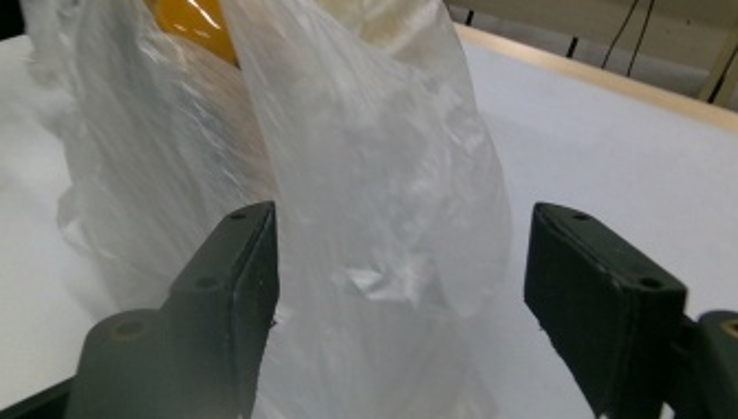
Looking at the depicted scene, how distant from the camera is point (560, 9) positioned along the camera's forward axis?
1.398 metres

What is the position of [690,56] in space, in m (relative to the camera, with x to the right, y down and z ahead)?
(0.852, -0.406, 1.274)

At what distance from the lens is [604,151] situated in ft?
1.045

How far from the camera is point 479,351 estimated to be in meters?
0.214

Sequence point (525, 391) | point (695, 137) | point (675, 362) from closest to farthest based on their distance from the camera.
point (675, 362), point (525, 391), point (695, 137)

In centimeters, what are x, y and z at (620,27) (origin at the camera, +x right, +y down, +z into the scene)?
(69.5, -50.4, 133.0)

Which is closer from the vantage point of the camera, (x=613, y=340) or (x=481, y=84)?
(x=613, y=340)

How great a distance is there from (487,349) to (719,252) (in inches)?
5.57

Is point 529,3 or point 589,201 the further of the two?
point 529,3

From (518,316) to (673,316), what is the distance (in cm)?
16.4

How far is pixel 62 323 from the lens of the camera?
231 mm

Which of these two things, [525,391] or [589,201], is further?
[589,201]

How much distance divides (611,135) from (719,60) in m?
1.224

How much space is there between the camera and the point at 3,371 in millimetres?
212

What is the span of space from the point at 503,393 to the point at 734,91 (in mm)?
1455

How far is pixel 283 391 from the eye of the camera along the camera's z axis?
7.56 inches

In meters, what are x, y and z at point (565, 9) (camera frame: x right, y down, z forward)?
(0.568, -0.579, 1.390)

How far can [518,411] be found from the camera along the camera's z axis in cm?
19.4

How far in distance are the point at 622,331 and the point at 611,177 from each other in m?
0.256

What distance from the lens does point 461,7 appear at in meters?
1.579

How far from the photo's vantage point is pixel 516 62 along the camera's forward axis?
41.1cm

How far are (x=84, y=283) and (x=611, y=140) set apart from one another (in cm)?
33.5

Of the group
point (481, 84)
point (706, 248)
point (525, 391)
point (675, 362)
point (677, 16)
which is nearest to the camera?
point (675, 362)
